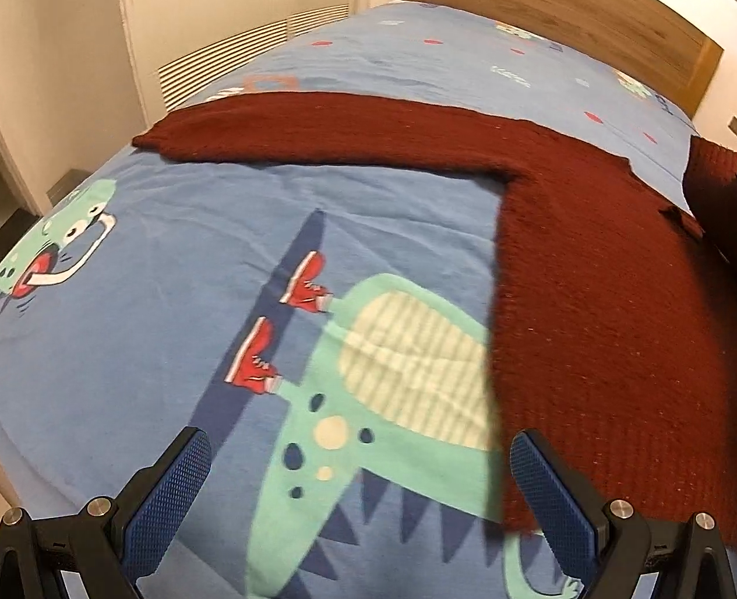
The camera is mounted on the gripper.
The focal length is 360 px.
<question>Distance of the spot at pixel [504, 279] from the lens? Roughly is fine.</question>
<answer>about 23 cm</answer>
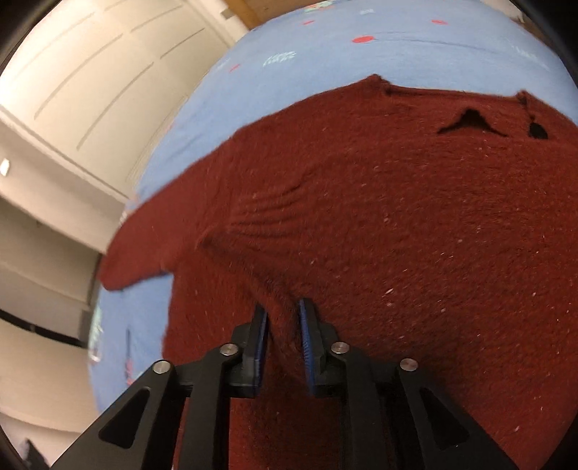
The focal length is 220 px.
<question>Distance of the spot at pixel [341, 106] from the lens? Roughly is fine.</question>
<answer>about 16 cm</answer>
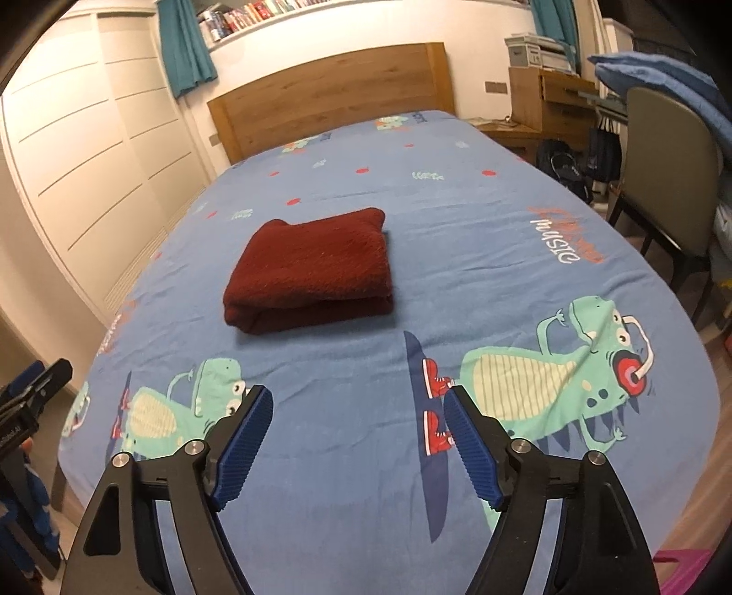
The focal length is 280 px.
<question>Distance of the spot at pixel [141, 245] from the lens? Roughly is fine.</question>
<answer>about 109 cm</answer>
